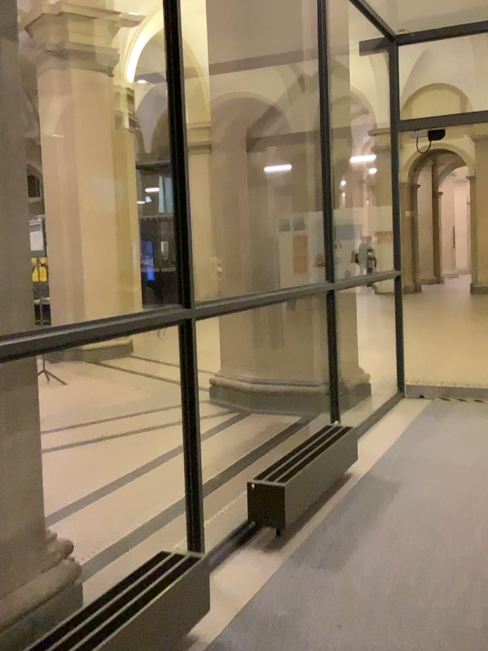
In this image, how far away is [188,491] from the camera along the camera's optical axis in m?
3.02

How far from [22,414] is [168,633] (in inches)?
36.1

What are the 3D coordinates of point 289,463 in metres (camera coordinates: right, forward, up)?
(0.24, 3.89, -0.72)

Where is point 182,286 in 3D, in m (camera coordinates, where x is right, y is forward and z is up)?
(-0.26, 3.14, 0.17)

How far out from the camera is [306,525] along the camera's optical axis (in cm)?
376

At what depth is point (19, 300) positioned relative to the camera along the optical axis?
2766 millimetres

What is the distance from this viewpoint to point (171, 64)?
2.97 m

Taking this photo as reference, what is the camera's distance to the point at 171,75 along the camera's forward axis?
117 inches

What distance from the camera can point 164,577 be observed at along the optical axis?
2.59 m

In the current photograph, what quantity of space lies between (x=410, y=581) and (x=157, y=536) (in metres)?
1.26

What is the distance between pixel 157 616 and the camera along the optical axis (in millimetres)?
2448

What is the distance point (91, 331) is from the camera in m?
2.52

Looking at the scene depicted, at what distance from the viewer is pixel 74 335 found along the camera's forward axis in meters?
2.44

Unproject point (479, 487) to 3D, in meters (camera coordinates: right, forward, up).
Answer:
(1.31, 4.13, -0.90)
